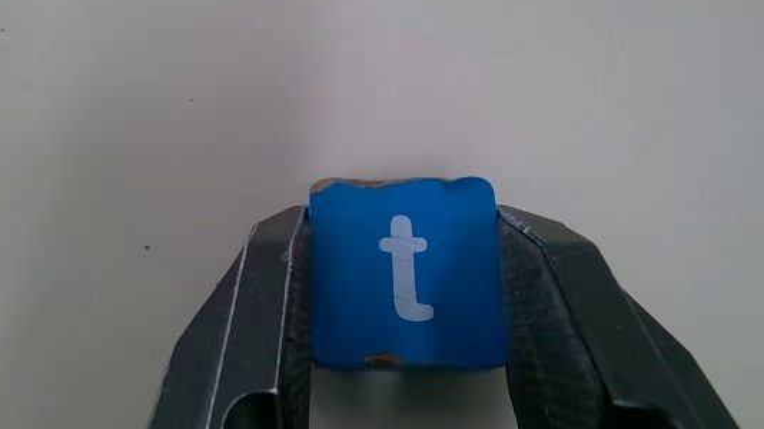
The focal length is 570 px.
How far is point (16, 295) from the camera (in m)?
0.10
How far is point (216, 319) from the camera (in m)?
0.07
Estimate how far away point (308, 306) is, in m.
0.09
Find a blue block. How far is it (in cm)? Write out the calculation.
Location: (404, 272)
Endpoints: (405, 182), (409, 368)
Size in pixels = sqrt((409 - 405)^2 + (368 - 182)^2) = 186 px
True size ≈ 3.1 cm
Depth = focal length * true size / size in pixels = 570 * 3.1 / 186 = 9.5 cm
